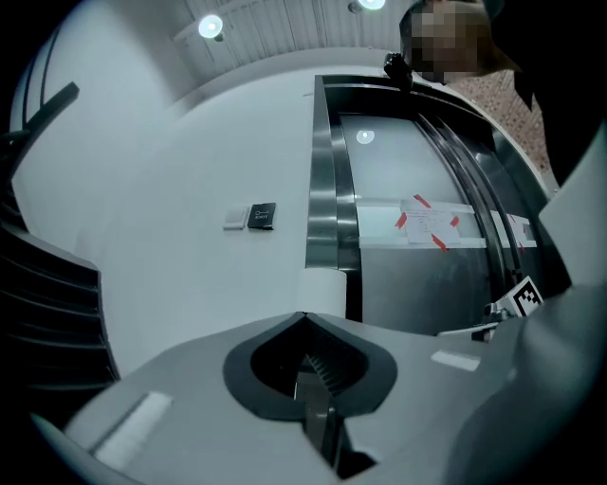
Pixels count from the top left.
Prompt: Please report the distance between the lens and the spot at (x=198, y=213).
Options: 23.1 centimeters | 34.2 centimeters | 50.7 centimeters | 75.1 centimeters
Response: 50.7 centimeters

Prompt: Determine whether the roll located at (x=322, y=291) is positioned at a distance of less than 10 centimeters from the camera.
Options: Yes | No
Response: No

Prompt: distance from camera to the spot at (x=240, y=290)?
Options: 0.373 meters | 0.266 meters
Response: 0.373 meters

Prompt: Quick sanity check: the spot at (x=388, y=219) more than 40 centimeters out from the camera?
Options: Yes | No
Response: Yes

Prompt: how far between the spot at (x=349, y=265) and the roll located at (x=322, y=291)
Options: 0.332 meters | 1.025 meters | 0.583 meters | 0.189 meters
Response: 0.332 meters

